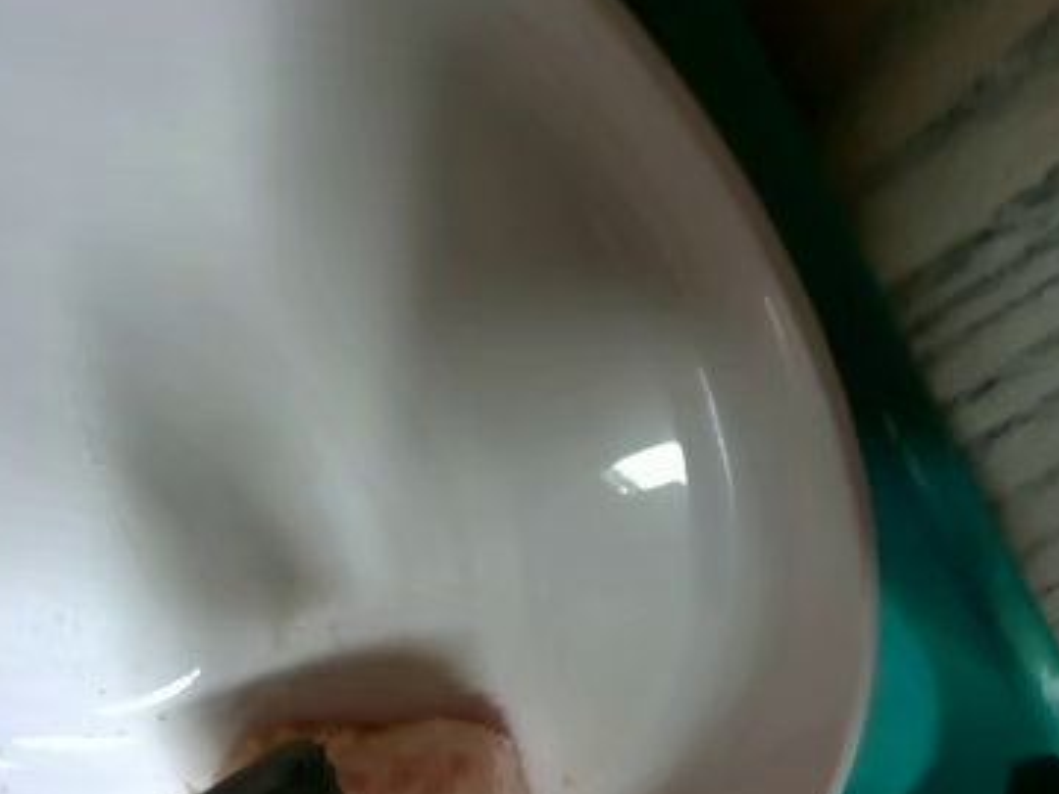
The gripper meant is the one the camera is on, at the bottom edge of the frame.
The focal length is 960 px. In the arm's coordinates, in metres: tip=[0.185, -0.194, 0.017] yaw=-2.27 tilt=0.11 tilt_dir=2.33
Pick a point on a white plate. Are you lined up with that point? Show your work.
White plate: at (280, 401)
Going straight down, the gripper lands at: (668, 663)
Error right in the image: about -0.038 m
Error up in the image: about 0.032 m
Image right, in the arm's axes = (cos(yaw), sin(yaw)) = (cos(-2.27), sin(-2.27)) = (-0.644, -0.765)
Image up, in the arm's axes = (-sin(yaw), cos(yaw)) = (0.765, -0.644)
Move = error right * image right + error up * image up = -0.038 * (-0.644, -0.765) + 0.032 * (0.765, -0.644) = (0.049, 0.008) m
Goal = tip + move = (0.185, -0.194) + (0.049, 0.008) = (0.234, -0.186) m
Distance to move = sqrt(0.049^2 + 0.008^2) = 0.050 m
Lined up (within 0.02 m)? 0.050 >= 0.02, so no
